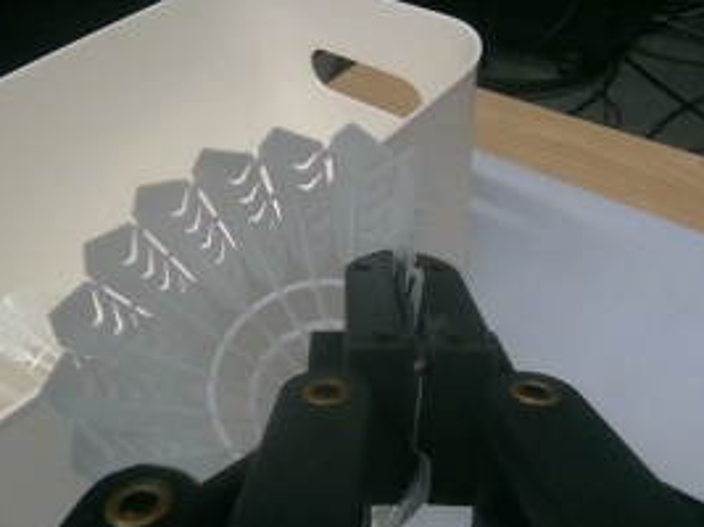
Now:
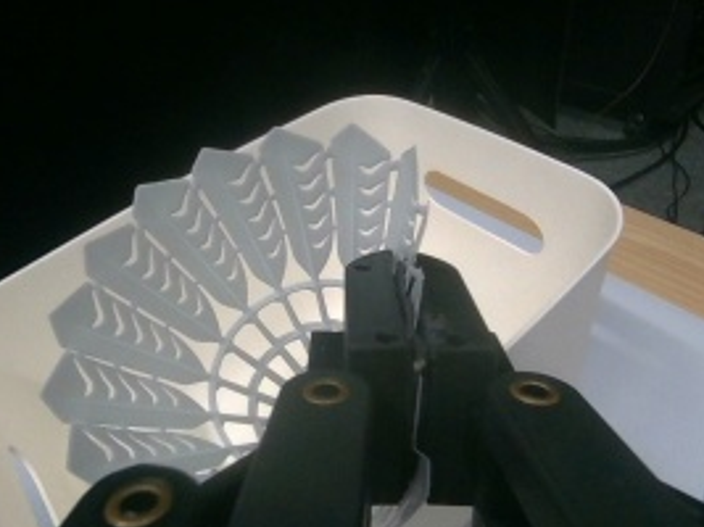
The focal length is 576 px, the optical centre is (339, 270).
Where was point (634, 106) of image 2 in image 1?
[564, 44]
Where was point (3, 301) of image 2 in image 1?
out of view
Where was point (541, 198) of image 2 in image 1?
[413, 55]
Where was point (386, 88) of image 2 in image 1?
hidden
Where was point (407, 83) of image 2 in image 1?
hidden
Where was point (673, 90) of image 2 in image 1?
[601, 26]
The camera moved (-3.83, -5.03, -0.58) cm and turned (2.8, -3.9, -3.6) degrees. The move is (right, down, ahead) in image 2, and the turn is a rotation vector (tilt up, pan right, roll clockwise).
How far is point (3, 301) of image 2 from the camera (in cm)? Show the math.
Match in image 1: out of view, so can't triangulate
Depth ≈ 25.9 cm
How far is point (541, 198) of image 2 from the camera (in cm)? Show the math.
Match in image 1: (413, 55)
Lens distortion: small
With the camera's turn undone = (413, 55) rotated by (-2.8, 3.9, 3.6) degrees = (464, 90)
Disparity in y = 90 − 198 = -108 px
Pixels from centre = 90 − 270 = -180 px
Depth = (focal length × move down − pixels from centre × move ahead) / disparity = (576 × (-5.03) − (-180) × (-0.58)) / (-108) = (-2897.28 − 104.4) / (-108) = -3001.68 / (-108) = 27.8 cm
